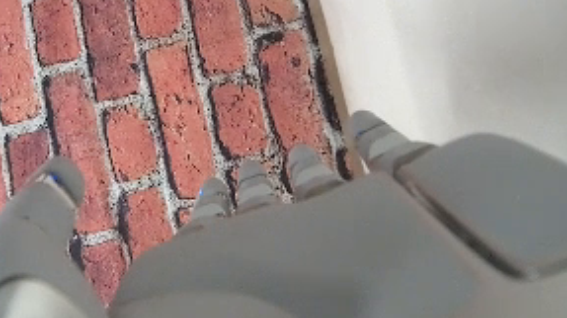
1. Let me know the depth of the surface at (x=196, y=22).
52.1 centimetres
2. What is the depth value of the surface at (x=72, y=89)?
51.1 centimetres
3. Can you tell me whether the surface at (x=390, y=34) or the surface at (x=164, y=206) is closer to the camera?
the surface at (x=390, y=34)
4. Looking at this photo, what's the depth of the surface at (x=76, y=50)?
50.8 centimetres
5. Report the point-to-point distance between the surface at (x=76, y=50) and the surface at (x=196, y=22).
15.9 centimetres
6. camera to the surface at (x=271, y=12) distance pls
53.0 centimetres
7. what depth is the surface at (x=249, y=72) at
53.1 centimetres
